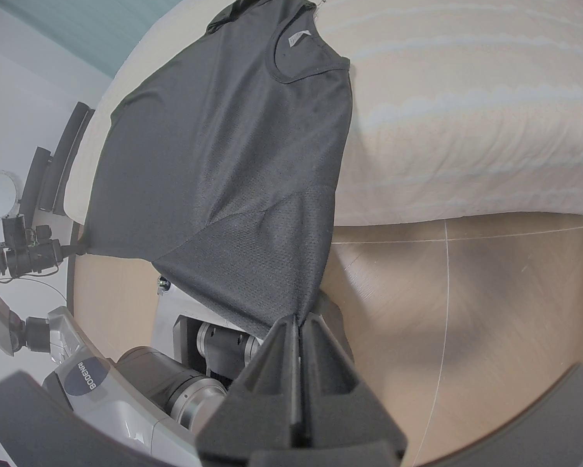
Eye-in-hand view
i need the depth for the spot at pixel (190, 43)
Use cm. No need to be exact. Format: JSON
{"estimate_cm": 30}
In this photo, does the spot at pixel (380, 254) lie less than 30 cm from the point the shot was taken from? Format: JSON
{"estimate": false}
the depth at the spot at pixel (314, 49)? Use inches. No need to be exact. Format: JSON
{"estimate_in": 6}
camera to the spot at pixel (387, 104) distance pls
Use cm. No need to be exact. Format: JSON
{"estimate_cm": 13}
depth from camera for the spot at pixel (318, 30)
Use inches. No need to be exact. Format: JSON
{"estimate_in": 7}
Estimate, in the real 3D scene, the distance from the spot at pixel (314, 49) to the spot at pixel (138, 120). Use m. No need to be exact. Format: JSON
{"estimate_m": 0.37}
